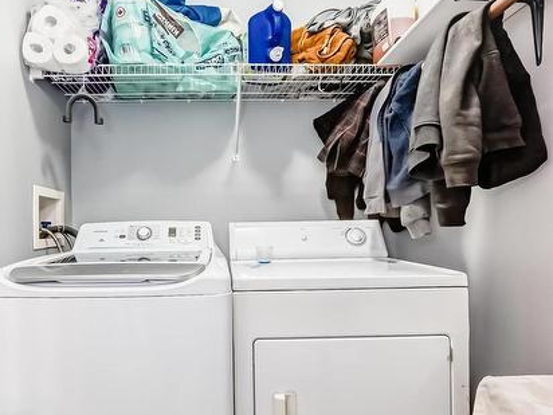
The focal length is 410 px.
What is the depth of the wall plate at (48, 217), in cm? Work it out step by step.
Endpoints: (45, 186), (45, 249)
True span ≈ 31.0 cm
Span in pixels = 249 − 186 = 63 px
Depth = focal length × true span ÷ span in pixels = 410 × 31.0 ÷ 63 = 201.7 cm
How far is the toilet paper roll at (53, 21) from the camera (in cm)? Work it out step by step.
Endpoints: (31, 15), (70, 28)
True span ≈ 17.1 cm
Span in pixels = √((70 − 31)² + (28 − 15)²) = 41 px
Depth = focal length × true span ÷ span in pixels = 410 × 17.1 ÷ 41 = 171.0 cm
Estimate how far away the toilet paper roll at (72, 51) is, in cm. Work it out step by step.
Endpoints: (72, 34), (72, 74)
True span ≈ 16.9 cm
Span in pixels = 74 − 34 = 40 px
Depth = focal length × true span ÷ span in pixels = 410 × 16.9 ÷ 40 = 173.2 cm
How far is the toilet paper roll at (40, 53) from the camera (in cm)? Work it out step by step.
Endpoints: (40, 33), (40, 70)
True span ≈ 15.6 cm
Span in pixels = 70 − 33 = 37 px
Depth = focal length × true span ÷ span in pixels = 410 × 15.6 ÷ 37 = 172.9 cm
